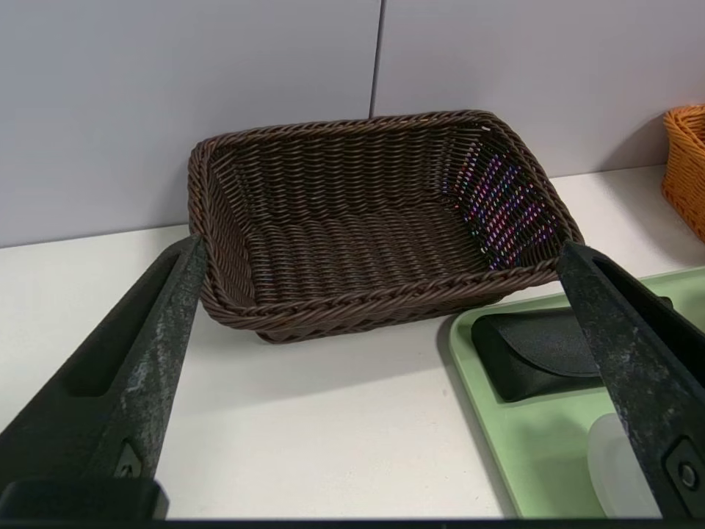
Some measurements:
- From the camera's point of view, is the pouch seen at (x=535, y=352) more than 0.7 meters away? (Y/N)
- N
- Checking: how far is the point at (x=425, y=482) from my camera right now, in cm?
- I'd say 34.7 centimeters.
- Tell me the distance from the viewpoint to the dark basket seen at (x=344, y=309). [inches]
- Roughly 12.7 inches.
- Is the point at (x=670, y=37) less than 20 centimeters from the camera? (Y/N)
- N
